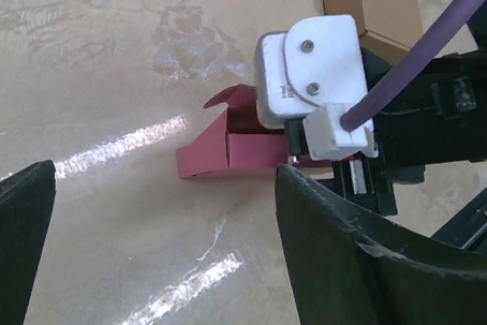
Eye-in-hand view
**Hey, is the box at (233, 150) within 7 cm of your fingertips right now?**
No.

